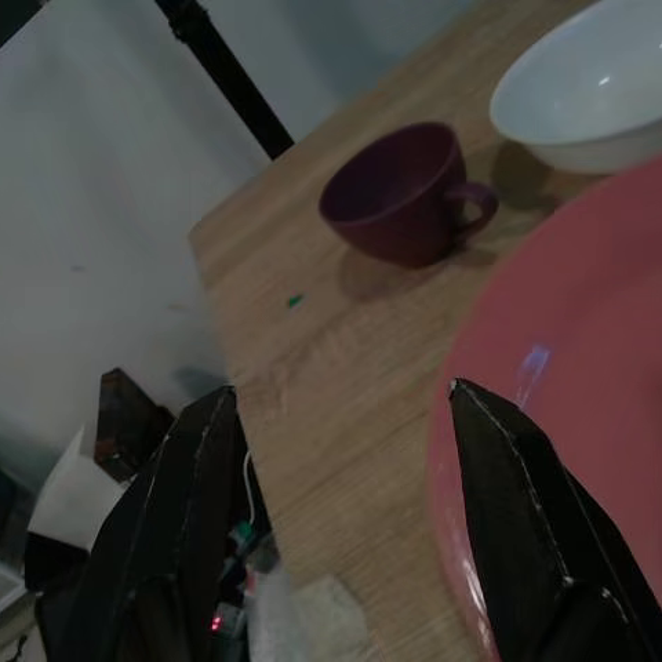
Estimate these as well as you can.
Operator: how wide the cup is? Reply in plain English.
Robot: Probably around 0.081 m.
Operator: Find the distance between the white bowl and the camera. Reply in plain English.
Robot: Roughly 0.354 m.
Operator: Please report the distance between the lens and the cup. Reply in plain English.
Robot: Somewhere near 0.391 m.
